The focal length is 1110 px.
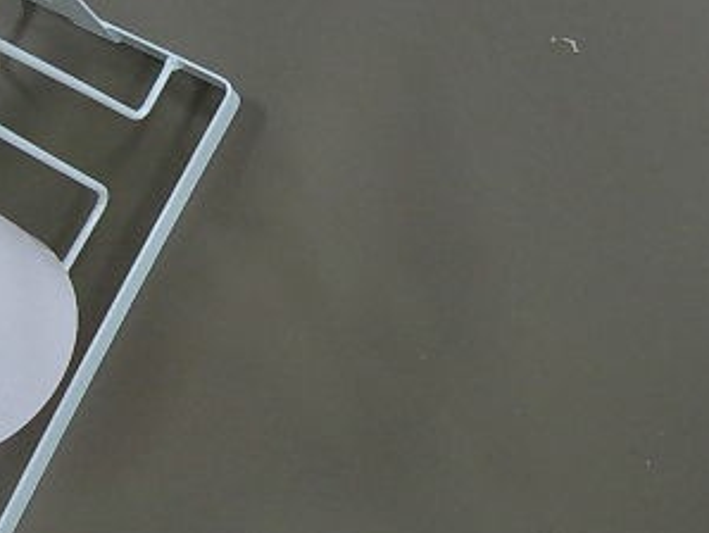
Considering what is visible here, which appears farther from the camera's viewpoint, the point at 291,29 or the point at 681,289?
the point at 291,29

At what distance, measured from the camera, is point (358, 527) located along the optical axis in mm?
394

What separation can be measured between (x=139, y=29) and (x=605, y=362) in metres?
0.219

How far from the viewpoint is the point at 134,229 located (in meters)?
0.421

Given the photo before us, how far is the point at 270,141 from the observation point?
0.422 meters

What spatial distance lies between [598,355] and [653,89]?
0.337 ft

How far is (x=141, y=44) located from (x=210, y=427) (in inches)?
5.74

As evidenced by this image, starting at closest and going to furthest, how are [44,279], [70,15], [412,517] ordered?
[44,279] → [412,517] → [70,15]

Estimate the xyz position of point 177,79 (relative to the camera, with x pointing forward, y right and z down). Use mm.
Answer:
(429, -68, -72)

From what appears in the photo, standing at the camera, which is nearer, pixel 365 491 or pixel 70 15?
pixel 365 491

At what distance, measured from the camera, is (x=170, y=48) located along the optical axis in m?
0.433

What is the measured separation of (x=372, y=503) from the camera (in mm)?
394

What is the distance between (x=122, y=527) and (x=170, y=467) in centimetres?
2.6

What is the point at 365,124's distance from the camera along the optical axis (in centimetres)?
41.8

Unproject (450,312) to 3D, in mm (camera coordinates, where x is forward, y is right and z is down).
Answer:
(402, 35, 17)

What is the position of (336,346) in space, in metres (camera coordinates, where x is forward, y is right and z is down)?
(0.406, -0.006, 0.029)

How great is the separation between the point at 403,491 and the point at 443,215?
10.1 cm

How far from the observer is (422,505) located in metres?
0.392

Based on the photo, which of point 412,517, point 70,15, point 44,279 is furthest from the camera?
point 70,15

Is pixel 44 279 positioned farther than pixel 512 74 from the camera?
No

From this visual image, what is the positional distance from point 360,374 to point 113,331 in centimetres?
9.2

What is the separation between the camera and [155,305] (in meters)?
0.417

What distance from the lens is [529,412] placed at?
0.393 m
